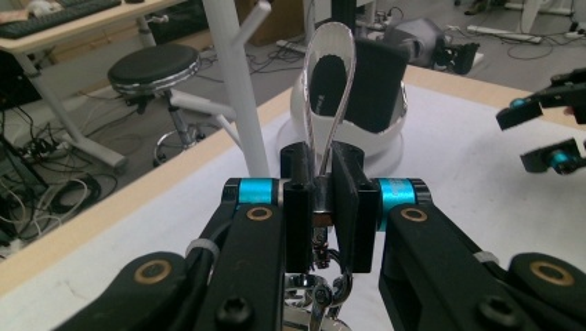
**Guess how far point (398, 87) is from the lens. Use cm. Roughly is fine. Say it as you would aloud.**
thirty-two centimetres

**Give me the difference in range between the post at (231, 83) and point (412, 202), the first being farther. Use cm. Roughly is fine. Say it as you would aloud.**
fourteen centimetres

**What's the spatial distance between point (234, 61) and point (412, 202)? Use cm. Roughly is fine. Say it as you would aloud.**
seventeen centimetres

**Would you say point (44, 36) sits under 50 centimetres away from the camera? Answer yes or no.**
no

